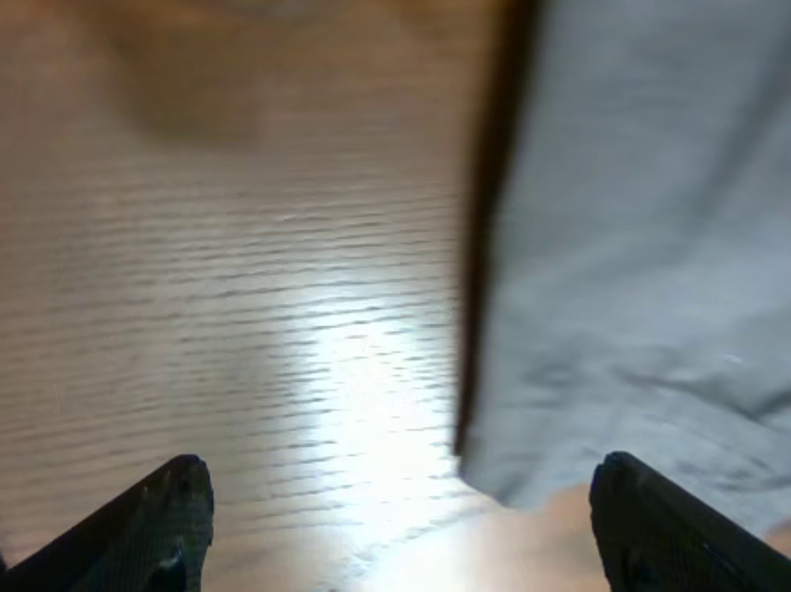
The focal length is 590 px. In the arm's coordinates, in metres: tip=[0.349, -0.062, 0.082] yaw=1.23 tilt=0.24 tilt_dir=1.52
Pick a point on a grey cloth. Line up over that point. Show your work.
Grey cloth: at (735, 265)
Spot straight below the gripper: (331, 272)
Error right in the picture ≈ 0.146 m
Error up in the picture ≈ -0.008 m
Picture right, in the arm's axes = (cos(yaw), sin(yaw)) = (cos(1.23), sin(1.23)) = (0.334, 0.942)
Picture up, in the arm's axes = (-sin(yaw), cos(yaw)) = (-0.942, 0.334)
Move = error right × picture right + error up × picture up = 0.146 × (0.334, 0.942) + (-0.008) × (-0.942, 0.334) = (0.056, 0.135) m
Goal = tip + move = (0.349, -0.062) + (0.056, 0.135) = (0.405, 0.073) m
Length of the move = √(0.056² + 0.135²) = 0.146 m
Lined up before moving (within 0.02 m)? 0.146 ≥ 0.02, so no
